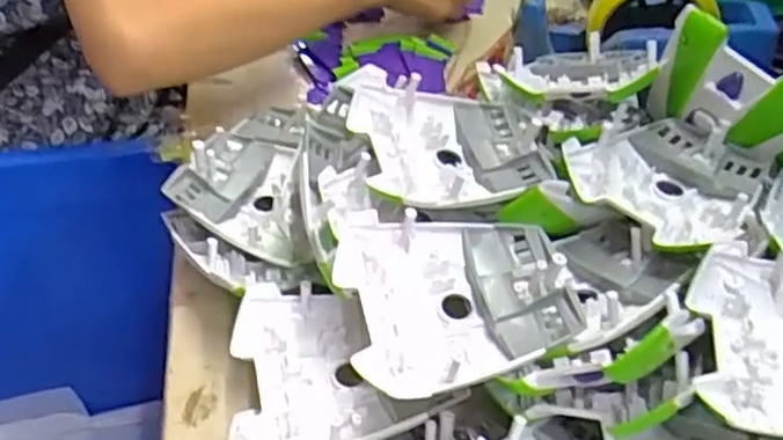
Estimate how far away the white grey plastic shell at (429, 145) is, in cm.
42.7
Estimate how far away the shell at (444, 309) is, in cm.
35.8
